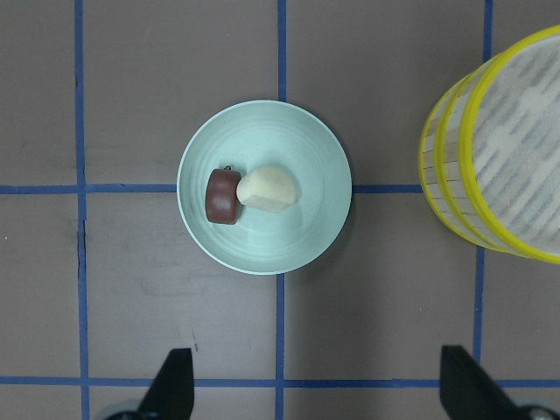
**Question:** If the hand keeps moving straight where it points, how far until the fingertips are level with the brown bun located at x=223, y=196, in inches? Roughly is fine.
**Answer:** 12

**Question:** Left or right of the claw is the cream bun located at x=269, y=191?
**Answer:** left

**Question:** Determine, in the wrist camera frame, whether the TCP must shift up or down to point straight at the cream bun located at x=269, y=191.
**Answer:** up

**Question:** Give me the in-plane correction for aiming the gripper at the brown bun located at x=223, y=196. Use inches. Roughly is fine. Positive means left and up.
**Answer:** +3, +2

**Question:** How far forward of the tool tip is the cream bun located at x=269, y=191, along the tool axis, in inches? Roughly is fine.
**Answer:** 11

